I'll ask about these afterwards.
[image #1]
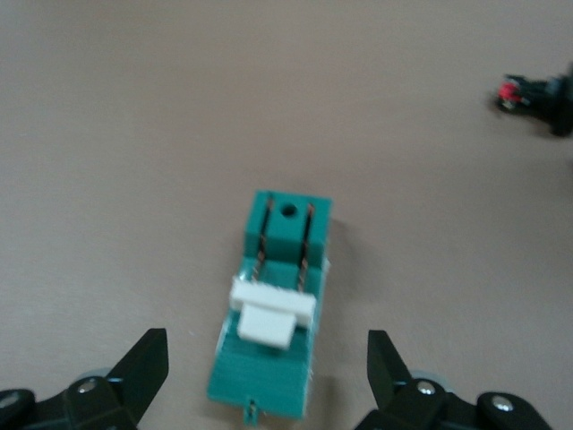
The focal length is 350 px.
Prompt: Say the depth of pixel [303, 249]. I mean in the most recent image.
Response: About 18.0 cm

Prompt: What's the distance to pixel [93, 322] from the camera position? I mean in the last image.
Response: About 19.9 cm

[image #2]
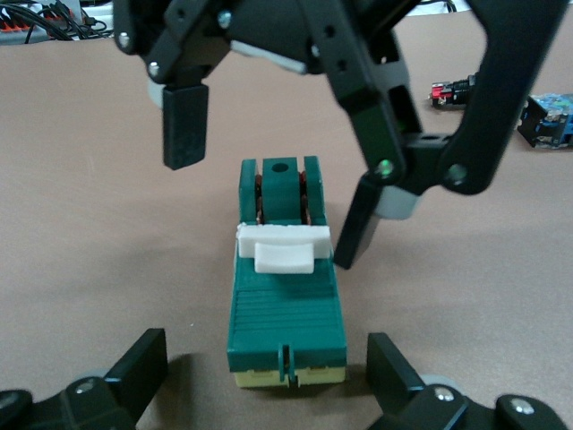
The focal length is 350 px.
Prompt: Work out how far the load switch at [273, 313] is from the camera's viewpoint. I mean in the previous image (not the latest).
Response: About 15.4 cm

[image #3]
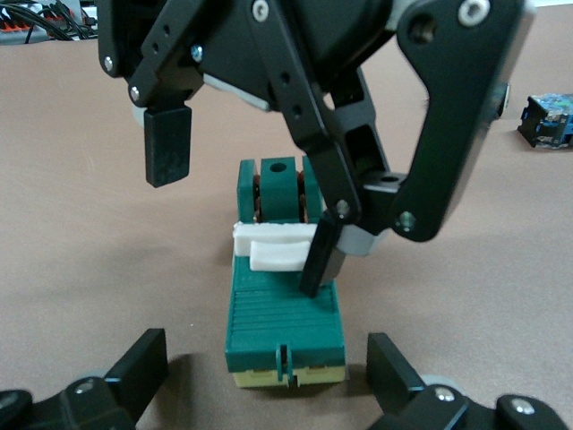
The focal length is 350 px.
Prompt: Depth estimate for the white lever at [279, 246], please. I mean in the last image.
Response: About 14.0 cm

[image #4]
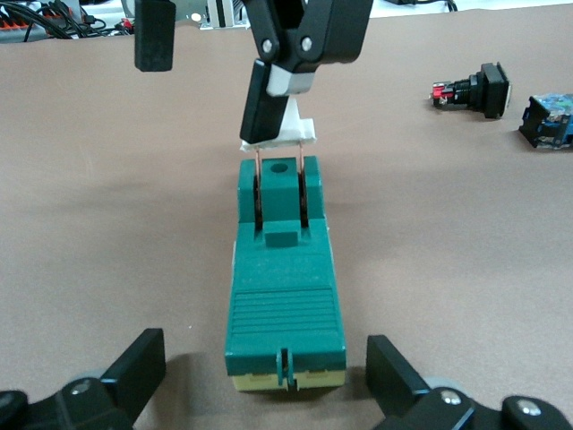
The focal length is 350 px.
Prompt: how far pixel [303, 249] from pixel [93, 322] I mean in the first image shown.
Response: About 13.0 cm

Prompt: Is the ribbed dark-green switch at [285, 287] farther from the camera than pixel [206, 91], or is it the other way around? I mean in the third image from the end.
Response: Pixel [206, 91]

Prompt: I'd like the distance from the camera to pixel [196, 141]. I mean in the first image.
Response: About 27.8 cm

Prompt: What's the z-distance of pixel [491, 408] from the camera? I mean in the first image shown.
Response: About 9.6 cm

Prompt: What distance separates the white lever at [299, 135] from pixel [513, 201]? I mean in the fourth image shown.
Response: About 14.6 cm

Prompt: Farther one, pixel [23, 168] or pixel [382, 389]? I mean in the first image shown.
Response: Pixel [23, 168]

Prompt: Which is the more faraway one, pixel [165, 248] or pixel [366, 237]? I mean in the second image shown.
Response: Pixel [165, 248]

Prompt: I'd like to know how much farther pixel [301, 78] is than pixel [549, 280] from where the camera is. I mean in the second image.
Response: About 23.9 cm

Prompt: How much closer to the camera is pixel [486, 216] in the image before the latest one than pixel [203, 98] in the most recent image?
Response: 16.4 cm

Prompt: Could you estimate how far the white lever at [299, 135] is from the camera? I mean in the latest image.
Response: About 19.5 cm

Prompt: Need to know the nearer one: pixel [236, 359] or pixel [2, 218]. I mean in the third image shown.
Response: Pixel [236, 359]

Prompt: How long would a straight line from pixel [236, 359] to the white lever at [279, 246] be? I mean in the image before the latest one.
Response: About 4.5 cm

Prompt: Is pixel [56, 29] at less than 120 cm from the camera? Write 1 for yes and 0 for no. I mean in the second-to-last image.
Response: 1

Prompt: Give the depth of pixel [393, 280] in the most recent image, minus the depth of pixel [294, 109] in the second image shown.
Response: -16.8 cm

